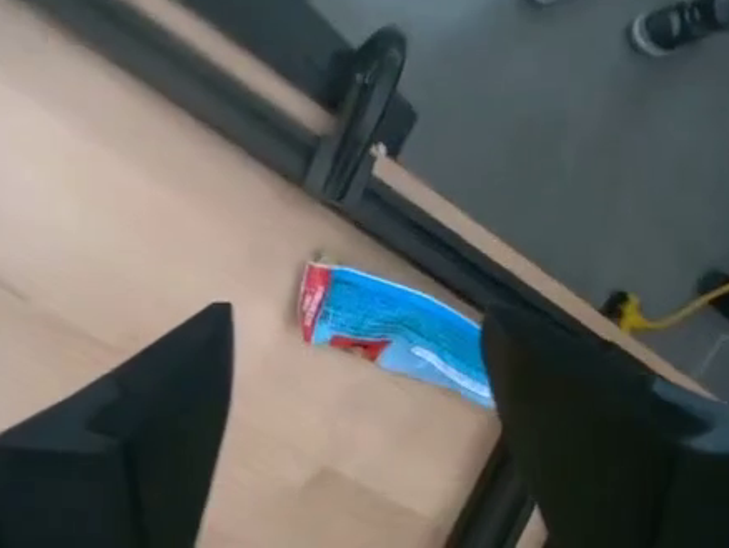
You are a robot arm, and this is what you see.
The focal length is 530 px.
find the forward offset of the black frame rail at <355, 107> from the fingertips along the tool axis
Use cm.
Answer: approx. 12.6 cm
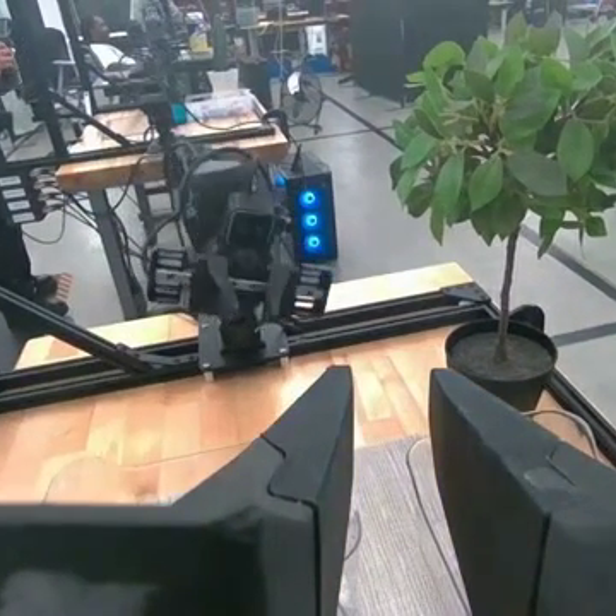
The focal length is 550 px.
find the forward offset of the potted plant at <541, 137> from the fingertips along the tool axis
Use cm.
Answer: approx. 32.1 cm
